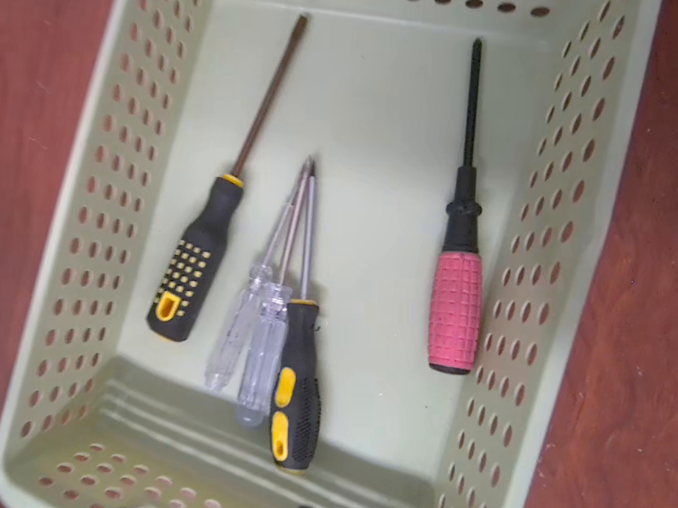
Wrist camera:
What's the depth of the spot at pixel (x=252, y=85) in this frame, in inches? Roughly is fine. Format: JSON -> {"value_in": 11}
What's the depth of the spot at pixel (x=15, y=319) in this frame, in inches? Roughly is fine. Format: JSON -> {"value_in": 11}
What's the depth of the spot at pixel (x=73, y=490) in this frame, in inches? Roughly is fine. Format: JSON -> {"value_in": 8}
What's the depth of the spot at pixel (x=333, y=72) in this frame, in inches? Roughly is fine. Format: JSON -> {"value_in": 11}
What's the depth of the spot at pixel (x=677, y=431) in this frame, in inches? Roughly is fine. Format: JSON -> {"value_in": 10}
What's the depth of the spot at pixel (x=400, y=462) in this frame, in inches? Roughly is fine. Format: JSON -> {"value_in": 10}
